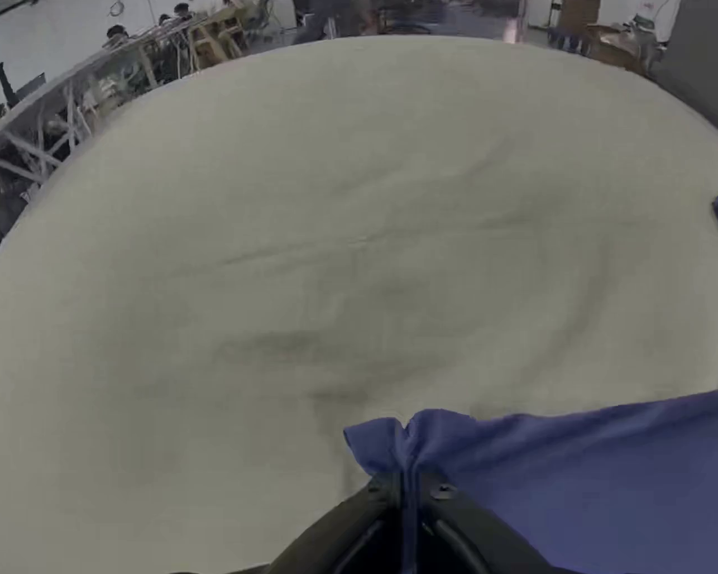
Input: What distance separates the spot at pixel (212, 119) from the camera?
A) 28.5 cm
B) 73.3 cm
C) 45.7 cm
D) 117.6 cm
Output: C
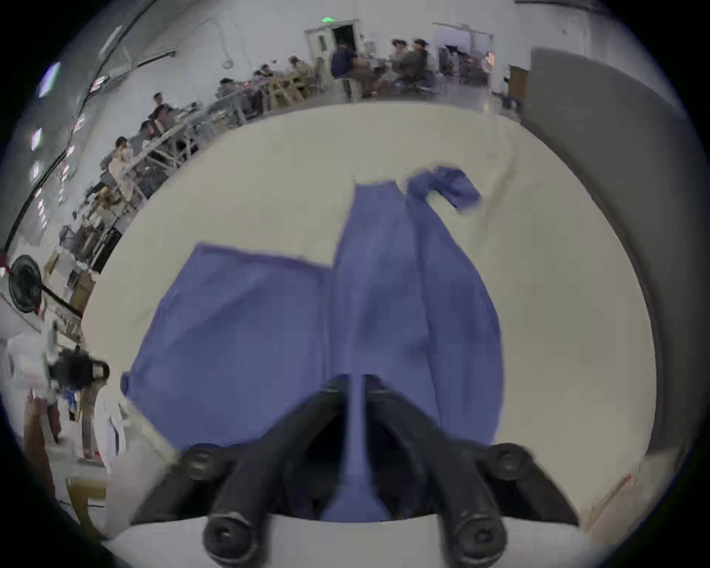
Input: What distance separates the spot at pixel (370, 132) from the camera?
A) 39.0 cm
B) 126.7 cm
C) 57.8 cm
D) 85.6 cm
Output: C
